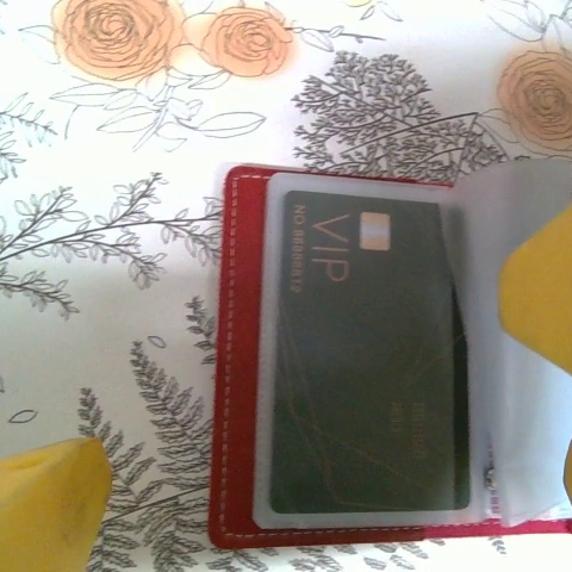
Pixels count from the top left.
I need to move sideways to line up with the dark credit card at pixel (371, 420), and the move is 10 mm to the right.
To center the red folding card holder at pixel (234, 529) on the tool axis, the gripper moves 27 mm to the left and 40 mm down.
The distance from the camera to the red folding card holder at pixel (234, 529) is 122 mm.
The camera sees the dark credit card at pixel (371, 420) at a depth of 128 mm.
